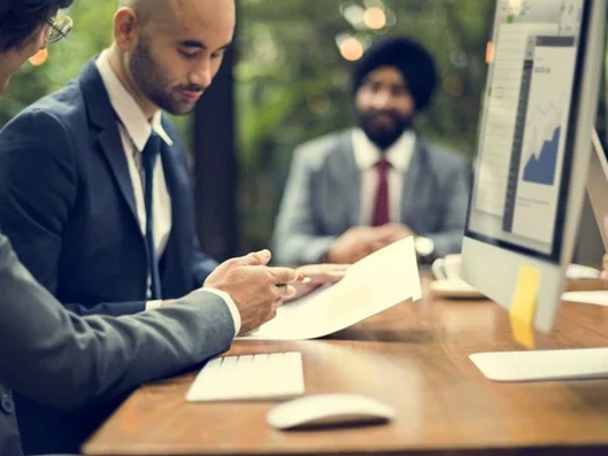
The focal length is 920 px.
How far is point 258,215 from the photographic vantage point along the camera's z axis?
3771 mm

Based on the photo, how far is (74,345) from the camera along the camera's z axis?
42.9 inches

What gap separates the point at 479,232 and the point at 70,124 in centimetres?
80

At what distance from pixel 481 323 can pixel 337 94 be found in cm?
219

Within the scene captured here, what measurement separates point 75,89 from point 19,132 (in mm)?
211

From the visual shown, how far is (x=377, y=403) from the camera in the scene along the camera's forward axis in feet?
3.44

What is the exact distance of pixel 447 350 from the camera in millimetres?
1423

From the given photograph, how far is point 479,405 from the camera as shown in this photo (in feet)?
3.61

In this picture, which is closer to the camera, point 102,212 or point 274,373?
point 274,373

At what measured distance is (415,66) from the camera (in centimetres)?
355

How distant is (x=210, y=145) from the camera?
3.64m

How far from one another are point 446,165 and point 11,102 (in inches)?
64.9

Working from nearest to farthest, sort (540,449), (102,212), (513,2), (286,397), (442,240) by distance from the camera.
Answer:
(540,449) → (286,397) → (513,2) → (102,212) → (442,240)

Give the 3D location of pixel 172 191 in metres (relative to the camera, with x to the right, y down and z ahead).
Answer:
(-0.30, -0.08, 2.08)

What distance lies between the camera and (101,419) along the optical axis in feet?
5.33

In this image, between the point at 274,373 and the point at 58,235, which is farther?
the point at 58,235

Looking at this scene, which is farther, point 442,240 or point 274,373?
point 442,240

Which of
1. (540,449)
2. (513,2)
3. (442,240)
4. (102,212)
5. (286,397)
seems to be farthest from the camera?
(442,240)

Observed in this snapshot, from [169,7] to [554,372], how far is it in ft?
3.93

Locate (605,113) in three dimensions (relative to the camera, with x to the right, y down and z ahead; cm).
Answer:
(108, -41, 333)

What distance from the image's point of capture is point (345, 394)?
110 cm

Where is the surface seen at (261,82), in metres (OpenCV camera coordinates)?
(-0.17, -0.57, 3.62)

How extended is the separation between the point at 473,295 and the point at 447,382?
715mm
